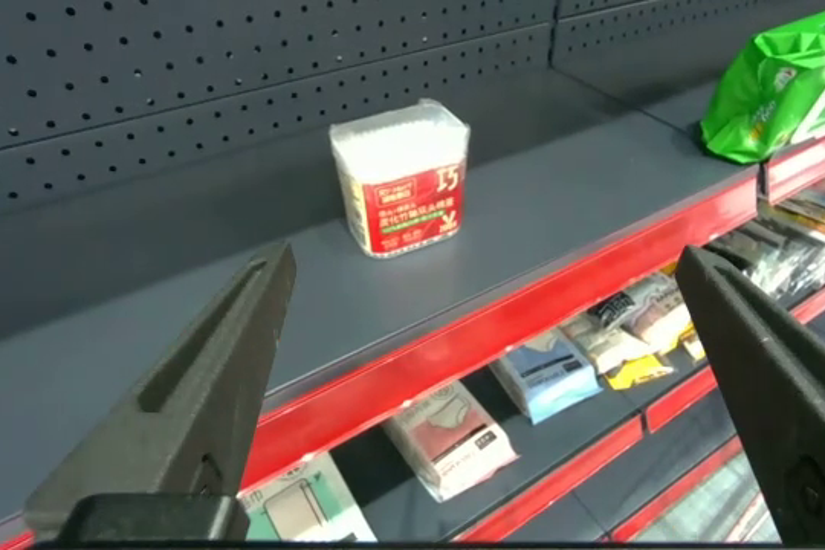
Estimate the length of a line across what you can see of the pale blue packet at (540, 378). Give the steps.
Physical size ~ 12.7 cm
Opposite edges: (510, 396), (582, 356)
Size in the image = sqrt((582 - 510)**2 + (396 - 356)**2) = 82 px
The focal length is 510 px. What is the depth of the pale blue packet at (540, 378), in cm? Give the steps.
Depth = focal length * physical size / size in the image = 510 * 12.7 / 82 = 79.0 cm
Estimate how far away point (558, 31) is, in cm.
65.9
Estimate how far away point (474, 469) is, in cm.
67.2
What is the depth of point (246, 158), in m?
0.515
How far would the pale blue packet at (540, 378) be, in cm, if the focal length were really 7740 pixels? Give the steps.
Depth = focal length * physical size / size in the image = 7740 * 12.7 / 82 = 1198.8 cm
